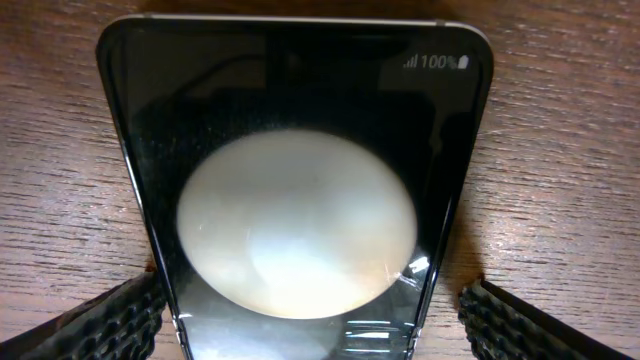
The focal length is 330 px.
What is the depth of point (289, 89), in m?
0.063
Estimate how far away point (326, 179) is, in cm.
6.9
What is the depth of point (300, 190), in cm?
7.0
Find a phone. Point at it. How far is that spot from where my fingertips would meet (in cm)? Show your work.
Where the fingertips would meet: at (317, 295), depth ≈ 9.5 cm
Phone: at (214, 79), depth ≈ 6.3 cm
Ahead = object depth - fingertip depth = 6.3 - 9.5 = -3.2 cm
Right of the fingertips ≈ -2.0 cm
Down from the fingertips ≈ -5.3 cm
Total distance = √(ahead² + right² + down²) = √((-3.2)² + (-2.0)² + (-5.3)²) = 6.5 cm
